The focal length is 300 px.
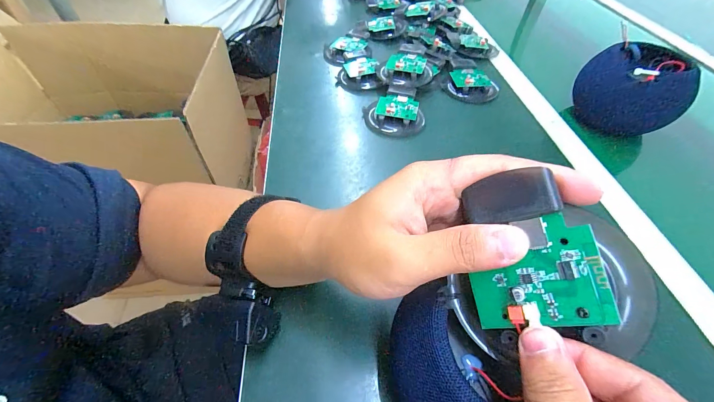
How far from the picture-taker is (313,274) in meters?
0.217

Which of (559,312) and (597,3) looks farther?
(597,3)

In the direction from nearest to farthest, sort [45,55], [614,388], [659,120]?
[614,388] → [659,120] → [45,55]

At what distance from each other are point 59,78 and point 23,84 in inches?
3.37

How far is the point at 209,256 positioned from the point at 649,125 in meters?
0.576

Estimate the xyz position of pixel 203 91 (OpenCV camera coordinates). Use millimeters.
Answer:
(-464, -330, 917)

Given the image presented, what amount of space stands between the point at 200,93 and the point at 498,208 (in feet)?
3.255

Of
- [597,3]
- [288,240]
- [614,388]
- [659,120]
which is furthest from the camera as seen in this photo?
[597,3]

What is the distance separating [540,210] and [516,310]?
52 mm

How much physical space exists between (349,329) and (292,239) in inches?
4.18

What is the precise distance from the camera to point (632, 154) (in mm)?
452

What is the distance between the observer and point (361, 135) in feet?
1.449

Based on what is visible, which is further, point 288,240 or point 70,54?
point 70,54

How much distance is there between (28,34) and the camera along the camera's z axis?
72.7 cm

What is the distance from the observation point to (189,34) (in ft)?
2.495

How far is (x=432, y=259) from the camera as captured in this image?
15.6cm

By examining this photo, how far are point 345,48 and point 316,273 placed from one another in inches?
19.78

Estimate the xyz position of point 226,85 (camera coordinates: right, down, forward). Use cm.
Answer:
(-39.4, -34.9, 92.0)

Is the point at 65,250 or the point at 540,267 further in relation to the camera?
the point at 65,250

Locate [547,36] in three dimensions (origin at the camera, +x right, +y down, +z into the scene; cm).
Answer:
(63.2, -54.6, 100.8)

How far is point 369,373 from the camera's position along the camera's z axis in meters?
0.247

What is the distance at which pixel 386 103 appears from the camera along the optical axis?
47.0 cm

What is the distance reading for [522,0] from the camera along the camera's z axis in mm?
993
